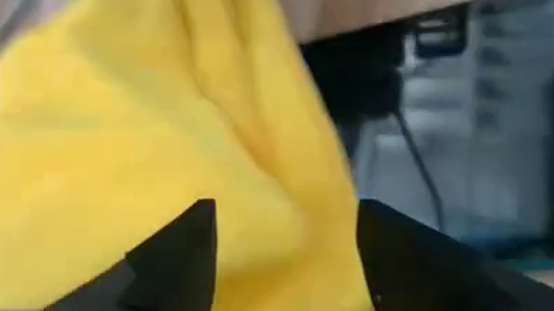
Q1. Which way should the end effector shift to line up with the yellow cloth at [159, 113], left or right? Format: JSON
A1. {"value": "left"}

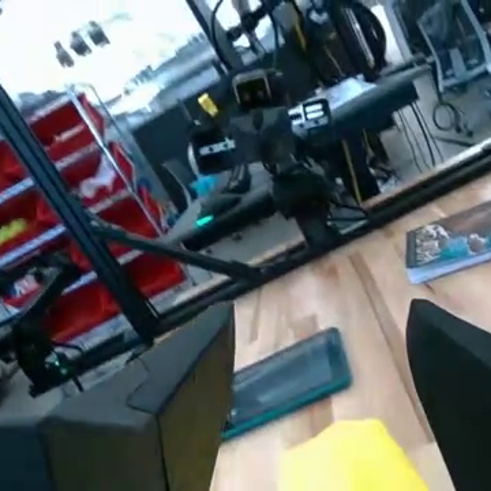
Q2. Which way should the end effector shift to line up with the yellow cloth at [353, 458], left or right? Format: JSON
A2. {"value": "right"}

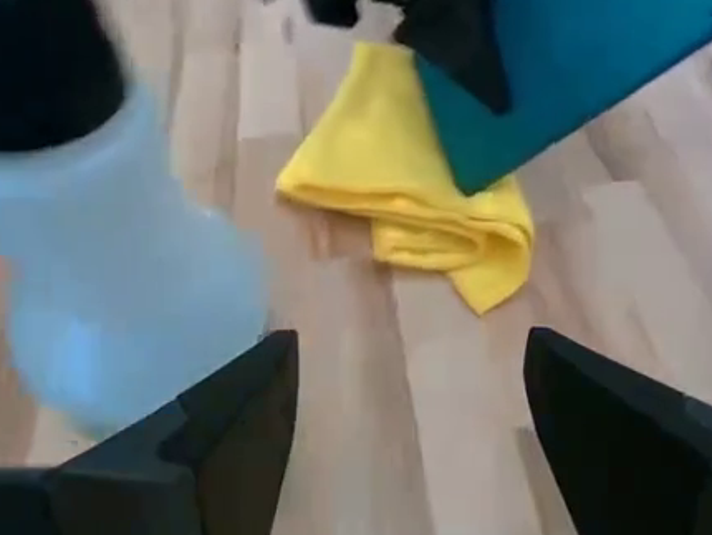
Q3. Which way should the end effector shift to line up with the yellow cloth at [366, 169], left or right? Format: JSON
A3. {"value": "left"}

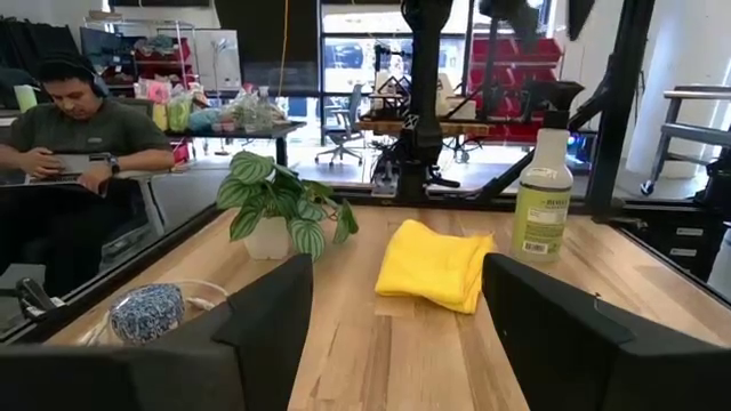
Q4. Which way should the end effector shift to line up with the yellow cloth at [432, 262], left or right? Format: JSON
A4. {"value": "right"}

